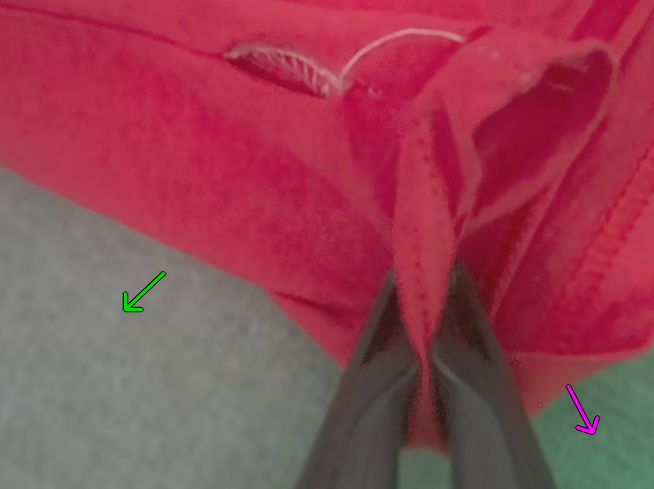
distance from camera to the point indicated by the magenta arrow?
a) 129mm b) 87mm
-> b) 87mm
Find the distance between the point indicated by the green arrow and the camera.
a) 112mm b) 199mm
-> a) 112mm
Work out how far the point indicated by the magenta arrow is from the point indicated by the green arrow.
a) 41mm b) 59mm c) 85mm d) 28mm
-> c) 85mm
